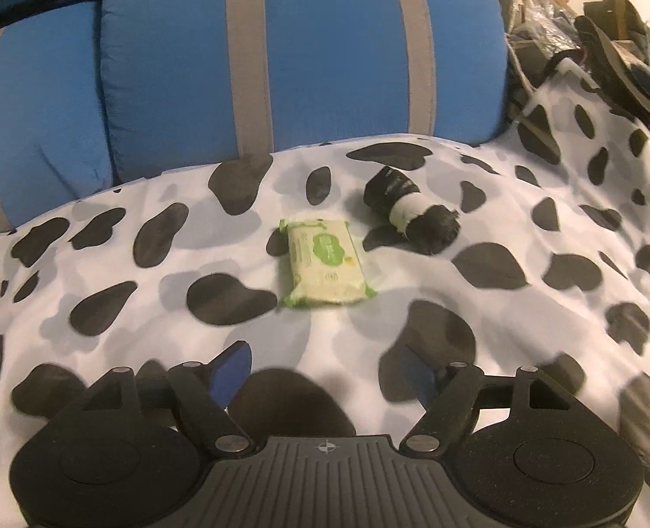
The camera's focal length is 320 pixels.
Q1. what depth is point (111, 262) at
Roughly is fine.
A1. 248 millimeters.

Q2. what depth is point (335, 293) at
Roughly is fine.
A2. 225 millimeters.

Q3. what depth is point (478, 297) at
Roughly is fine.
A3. 222 millimeters.

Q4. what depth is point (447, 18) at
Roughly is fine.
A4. 330 millimeters.

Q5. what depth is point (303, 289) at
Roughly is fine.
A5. 224 millimeters.

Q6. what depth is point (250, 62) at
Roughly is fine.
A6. 308 millimeters.

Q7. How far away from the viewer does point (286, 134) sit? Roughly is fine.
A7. 364 millimeters.

